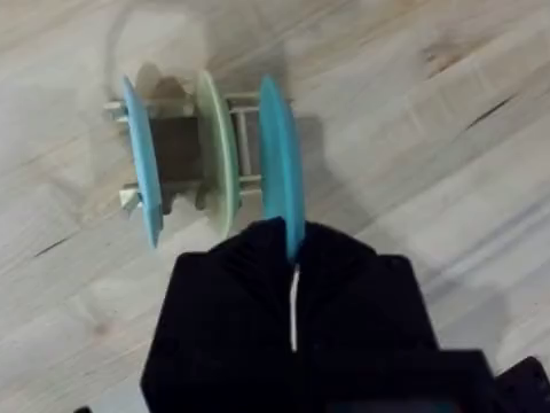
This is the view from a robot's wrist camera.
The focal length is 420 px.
(1) How much greater is the camera distance to the spot at pixel (64, 316) than to the paler blue plate seen at (139, 161)?
Solution: 0.132m
(2) Could you estimate how far the pale wooden dish rack seen at (183, 155) is from the camera?
Solution: 0.350m
(3) Depth to the spot at pixel (171, 71), please.
Solution: 0.335m
